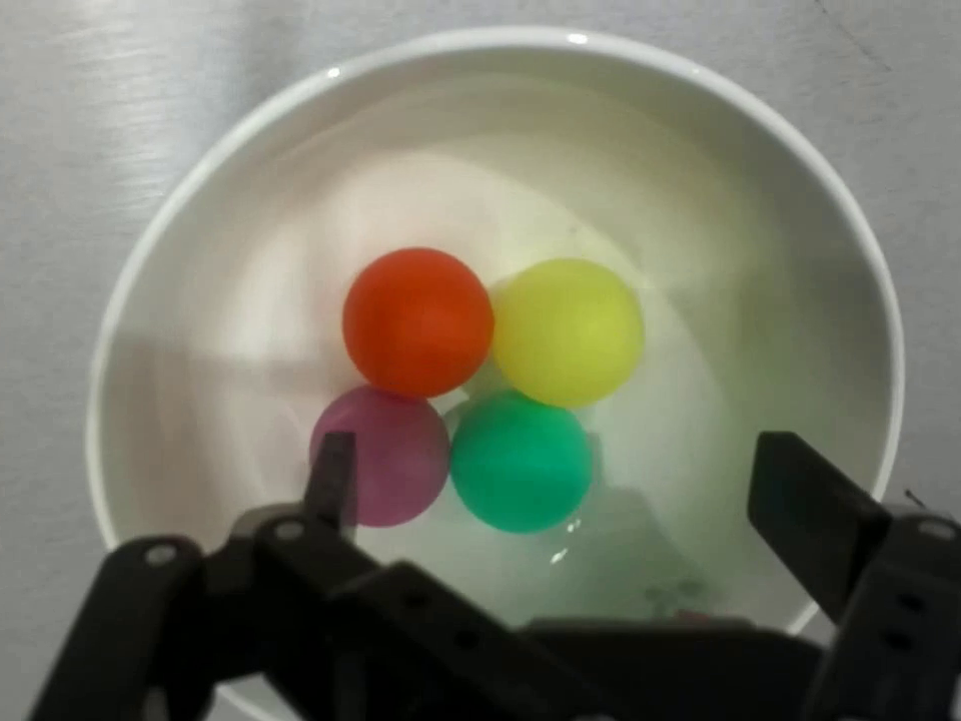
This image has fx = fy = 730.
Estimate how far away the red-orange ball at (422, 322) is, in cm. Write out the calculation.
True size: about 3.8 cm
Edges: (342, 322), (493, 322)
Size in the image = 493 - 342 = 151 px
Depth = focal length * true size / size in the image = 730 * 3.8 / 151 = 18.4 cm
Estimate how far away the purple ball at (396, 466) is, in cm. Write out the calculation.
True size: about 3.8 cm
Edges: (341, 396), (428, 506)
Size in the image = sqrt((428 - 341)^2 + (506 - 396)^2) = 140 px
Depth = focal length * true size / size in the image = 730 * 3.8 / 140 = 19.8 cm
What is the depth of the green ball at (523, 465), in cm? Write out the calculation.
True size: about 3.8 cm
Edges: (453, 441), (587, 488)
Size in the image = sqrt((587 - 453)^2 + (488 - 441)^2) = 142 px
Depth = focal length * true size / size in the image = 730 * 3.8 / 142 = 19.5 cm
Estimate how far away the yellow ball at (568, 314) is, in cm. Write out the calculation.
True size: about 3.8 cm
Edges: (568, 259), (568, 407)
Size in the image = 407 - 259 = 148 px
Depth = focal length * true size / size in the image = 730 * 3.8 / 148 = 18.7 cm
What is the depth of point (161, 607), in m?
0.097
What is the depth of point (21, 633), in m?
0.260
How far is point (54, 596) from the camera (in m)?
0.255
